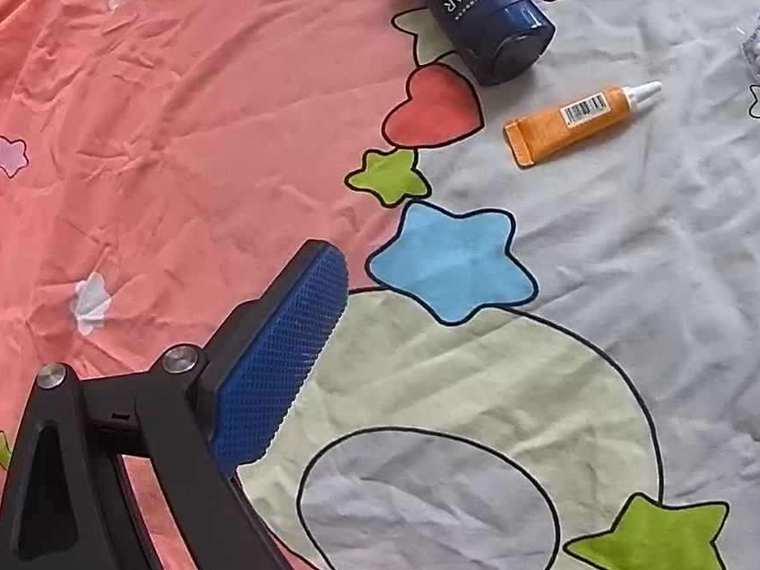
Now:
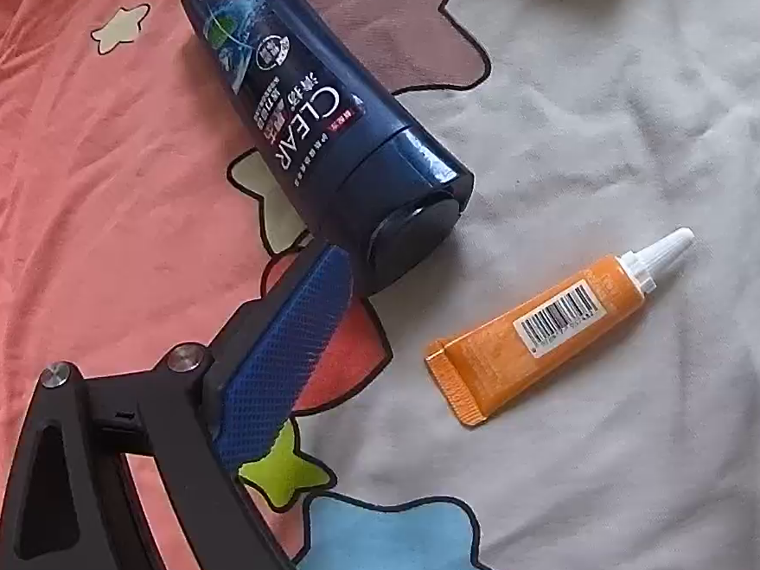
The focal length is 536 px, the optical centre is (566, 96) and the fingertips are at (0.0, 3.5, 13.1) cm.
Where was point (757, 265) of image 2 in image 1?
[697, 118]
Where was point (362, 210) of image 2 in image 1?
[491, 36]
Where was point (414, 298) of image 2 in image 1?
[503, 98]
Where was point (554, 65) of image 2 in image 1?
out of view
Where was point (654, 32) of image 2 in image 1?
out of view
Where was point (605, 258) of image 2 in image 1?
[614, 86]
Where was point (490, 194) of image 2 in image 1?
[555, 52]
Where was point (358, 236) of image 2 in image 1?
[486, 49]
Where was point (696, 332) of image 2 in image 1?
[656, 132]
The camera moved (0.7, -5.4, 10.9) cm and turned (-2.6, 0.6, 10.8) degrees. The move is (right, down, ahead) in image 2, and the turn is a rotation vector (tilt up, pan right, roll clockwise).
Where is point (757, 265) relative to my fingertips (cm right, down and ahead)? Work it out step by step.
Match in image 1: (697, 118)
Lens distortion: too large to triangulate
Depth by eye ≈ 11.9 cm
Right of the camera ≈ 4.6 cm
Down from the camera ≈ 4.1 cm
Offset = (right, down, depth) − fingertips = (4.6, 4.1, 11.9) − (0.0, 3.5, 13.1) = (4.6, 0.6, -1.2) cm
Would closing now pinch that exact spot? maybe
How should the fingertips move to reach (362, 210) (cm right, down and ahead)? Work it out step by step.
Match in image 1: (491, 36)
Lens distortion: large, but it mostly cancels out here
With the camera's turn undone = (491, 36) rotated by (2.6, -0.6, -10.8) degrees = (473, 27)
Disparity in y = 27 − 210 = -183 px
Pixels from centre = 27 − 96 = -69 px
Depth = (focal length × move down − pixels from centre × move ahead) / disparity = (536 × (-5.4) − (-69) × 10.9) / (-183) = (-2894.4 − (-752.1)) / (-183) = -2142.3 / (-183) = 11.7 cm
Right of the camera ≈ -4.8 cm
Down from the camera ≈ 2.7 cm
Offset = (right, down, depth) − fingertips = (-4.8, 2.7, 11.7) − (0.0, 3.5, 13.1) = (-4.8, -0.8, -1.4) cm
Would closing now pinch that exact spot? maybe
